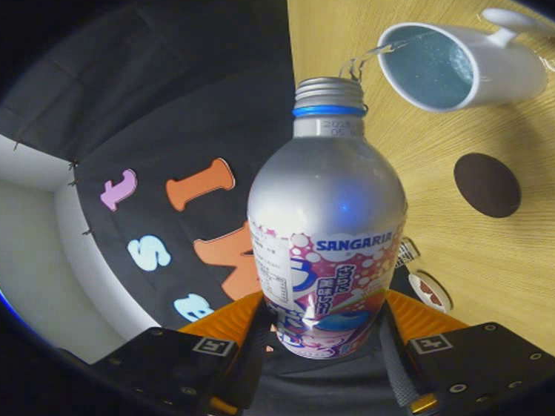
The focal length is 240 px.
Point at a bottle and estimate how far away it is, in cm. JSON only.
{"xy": [327, 207], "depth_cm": 7.4}
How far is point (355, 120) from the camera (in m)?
0.085
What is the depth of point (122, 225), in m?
0.688
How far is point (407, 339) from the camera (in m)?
0.075
